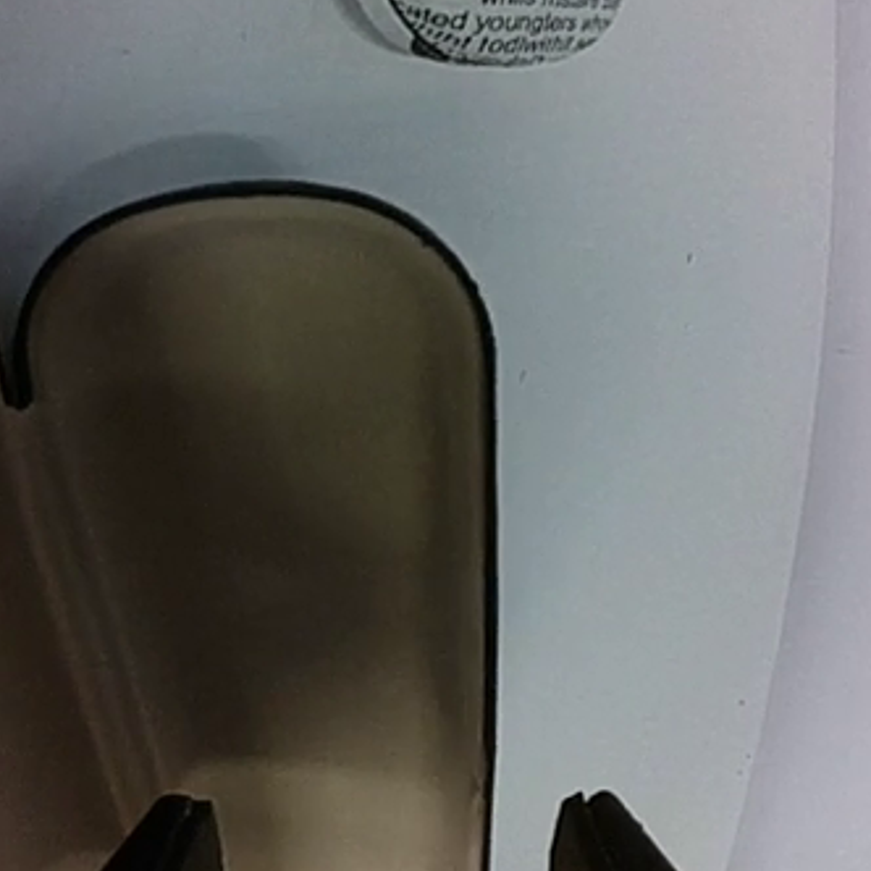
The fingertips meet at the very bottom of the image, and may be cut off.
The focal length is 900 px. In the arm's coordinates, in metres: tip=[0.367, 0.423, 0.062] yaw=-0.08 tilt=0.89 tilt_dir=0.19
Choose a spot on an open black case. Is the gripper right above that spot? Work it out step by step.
Open black case: pixel (258, 536)
Going straight down, the gripper lands at: (140, 688)
Offset right in the image ≈ 0.014 m
Offset up in the image ≈ 0.024 m
Image right, in the arm's axes = (cos(yaw), sin(yaw)) = (cos(-0.08), sin(-0.08)) = (0.997, -0.080)
Image up, in the arm's axes = (-sin(yaw), cos(yaw)) = (0.080, 0.997)
Move = offset right * image right + offset up * image up = 0.014 * (0.997, -0.080) + 0.024 * (0.080, 0.997) = (0.016, 0.023) m
Target = tip + move = (0.367, 0.423) + (0.016, 0.023) = (0.383, 0.446) m
Distance to move = sqrt(0.016^2 + 0.023^2) = 0.028 m
Lined up (within 0.02 m)? 0.028 >= 0.02, so no
